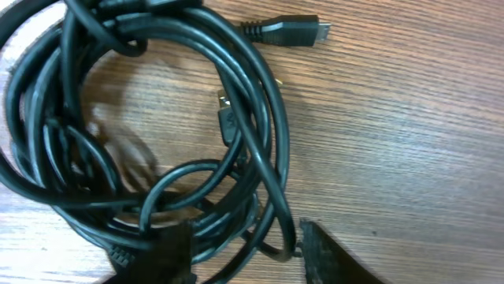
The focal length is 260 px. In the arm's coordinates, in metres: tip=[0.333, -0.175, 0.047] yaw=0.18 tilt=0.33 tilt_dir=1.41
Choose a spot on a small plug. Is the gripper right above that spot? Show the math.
Small plug: pixel (293, 30)
Going straight down, the gripper lands at: (244, 208)
Offset right in the image ≈ 0.027 m
Offset up in the image ≈ 0.086 m
Image right, in the arm's axes = (cos(yaw), sin(yaw)) = (cos(0.18), sin(0.18)) = (0.984, 0.179)
Image up, in the arm's axes = (-sin(yaw), cos(yaw)) = (-0.179, 0.984)
Move = offset right · image right + offset up · image up = 0.027 · (0.984, 0.179) + 0.086 · (-0.179, 0.984) = (0.011, 0.089) m
Target = tip + move = (0.333, -0.175) + (0.011, 0.089) = (0.344, -0.086) m
Distance to move = √(0.011² + 0.089²) = 0.090 m
Lined up (within 0.02 m)? 0.090 ≥ 0.02, so no
